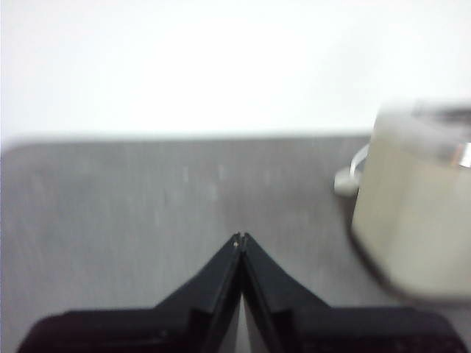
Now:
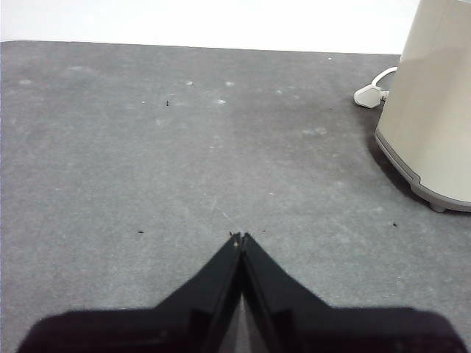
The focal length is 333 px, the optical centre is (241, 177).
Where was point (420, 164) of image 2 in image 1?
[389, 254]
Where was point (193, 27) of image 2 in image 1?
[188, 121]
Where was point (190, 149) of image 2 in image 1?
[185, 243]
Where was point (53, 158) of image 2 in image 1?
[61, 261]
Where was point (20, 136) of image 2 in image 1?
[32, 240]
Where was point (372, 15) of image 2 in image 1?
[346, 101]
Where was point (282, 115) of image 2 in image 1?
[268, 202]
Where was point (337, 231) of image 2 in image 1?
hidden
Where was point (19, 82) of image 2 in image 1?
[31, 183]
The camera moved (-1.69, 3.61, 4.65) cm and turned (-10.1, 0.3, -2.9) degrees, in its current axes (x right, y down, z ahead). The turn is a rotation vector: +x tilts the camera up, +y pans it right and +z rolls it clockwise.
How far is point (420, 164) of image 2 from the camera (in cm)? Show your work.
Match in image 1: (389, 254)
Lens distortion: small
Corrected for the turn = (389, 254) rotated by (10.1, -0.3, 2.9) degrees = (381, 201)
Disparity in x = 381 − 420 = -39 px
Pixels from centre = 381 − 241 = 140 px
Depth = (focal length × move right − pixels from centre × move ahead) ÷ disparity = (333 × (-1.69) − 140 × 4.65) ÷ (-39) = (-562.77 − 651) ÷ (-39) = -1213.77 ÷ (-39) = 31.1 cm
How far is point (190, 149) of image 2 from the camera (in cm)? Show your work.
Match in image 1: (185, 243)
Lens distortion: small
Corrected for the turn = (185, 243) rotated by (10.1, -0.3, 2.9) degrees = (182, 181)
Disparity in y = 181 − 149 = 32 px
Pixels from centre = 181 − 177 = 4 px
Depth = (focal length × move down − pixels from centre × move ahead) ÷ disparity = (333 × 3.61 − 4 × 4.65) ÷ 32 = (1202.13 − 18.6) ÷ 32 = 1183.53 ÷ 32 = 37.0 cm
